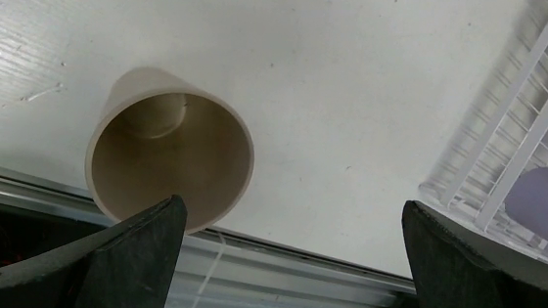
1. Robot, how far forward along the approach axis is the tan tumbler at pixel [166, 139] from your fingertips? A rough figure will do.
0.13m
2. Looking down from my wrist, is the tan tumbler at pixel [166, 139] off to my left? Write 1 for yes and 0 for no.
1
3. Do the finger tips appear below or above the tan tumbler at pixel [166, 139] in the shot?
below
